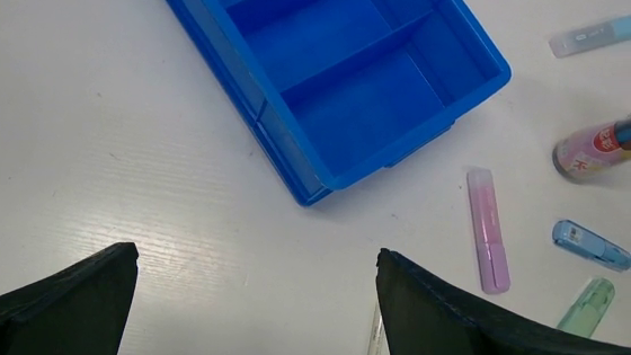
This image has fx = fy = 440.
The distance separating the thin yellow highlighter pen from the fingertips is eleven inches.
In this image, the blue tray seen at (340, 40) sits on the gripper's right.
The depth of the blue tray is seventeen inches.
